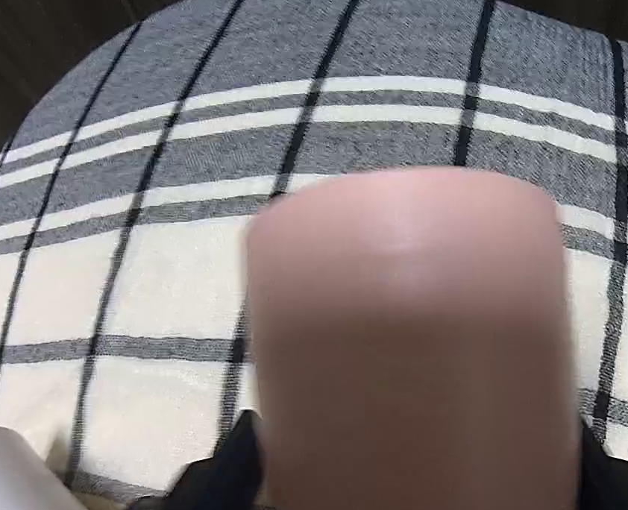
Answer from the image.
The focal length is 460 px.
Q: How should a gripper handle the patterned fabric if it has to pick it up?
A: It should pinch a loose fold or edge gently and lift slowly so the fabric doesn't snag or pull.
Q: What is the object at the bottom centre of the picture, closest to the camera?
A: It is a smooth, blurred pink object that looks like a cup.
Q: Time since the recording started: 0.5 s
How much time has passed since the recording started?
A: 0.5 s have passed since the recording started.
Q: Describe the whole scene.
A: A smooth pink, cup-like object is held close to the camera and looks blurred. Behind it is a surface covered in grey and cream checked fabric with black lines, and the top corners of the view are dark. Black shapes and part of a pale object show along the bottom edge.
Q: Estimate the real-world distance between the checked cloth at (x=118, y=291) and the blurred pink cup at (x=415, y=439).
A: roughly 13.2 cm
